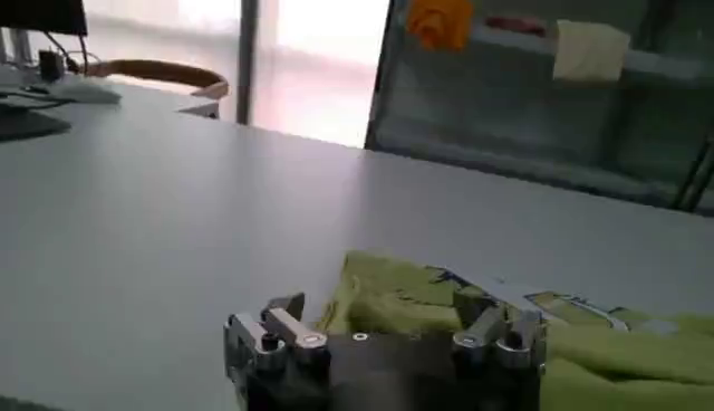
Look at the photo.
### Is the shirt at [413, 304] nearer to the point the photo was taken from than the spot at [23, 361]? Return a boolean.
False

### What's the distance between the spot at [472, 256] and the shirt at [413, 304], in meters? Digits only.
0.125

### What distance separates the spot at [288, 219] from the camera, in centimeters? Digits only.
36.5

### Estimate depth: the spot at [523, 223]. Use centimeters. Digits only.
46.6

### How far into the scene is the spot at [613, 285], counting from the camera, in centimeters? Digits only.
35.0

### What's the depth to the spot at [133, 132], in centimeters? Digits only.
54.2

